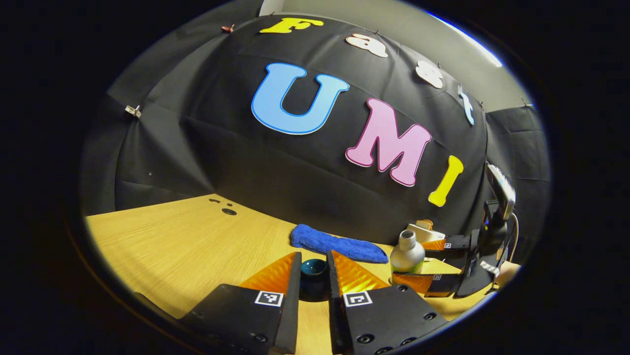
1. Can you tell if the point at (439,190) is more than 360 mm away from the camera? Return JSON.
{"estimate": true}
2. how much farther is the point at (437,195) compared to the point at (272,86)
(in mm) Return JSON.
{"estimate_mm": 138}
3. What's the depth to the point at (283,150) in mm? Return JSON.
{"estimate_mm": 542}
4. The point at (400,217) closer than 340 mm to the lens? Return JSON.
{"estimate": false}
